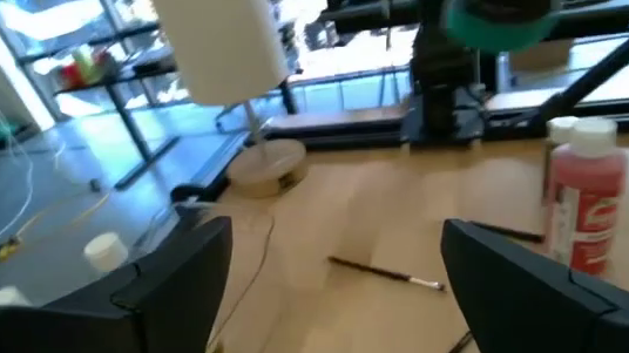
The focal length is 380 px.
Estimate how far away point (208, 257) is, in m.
0.09
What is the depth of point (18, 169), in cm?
364.2
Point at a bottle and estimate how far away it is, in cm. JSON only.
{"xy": [590, 162], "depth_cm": 28.9}
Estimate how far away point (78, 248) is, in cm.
220.7
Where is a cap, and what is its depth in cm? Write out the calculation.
Pixel: (595, 129)
Endpoints: (593, 117), (593, 157)
Span in the image = 157 − 117 = 40 px
Real span ≈ 3.2 cm
Distance = focal length × real span ÷ span in the image = 380 × 3.2 ÷ 40 = 30.4 cm
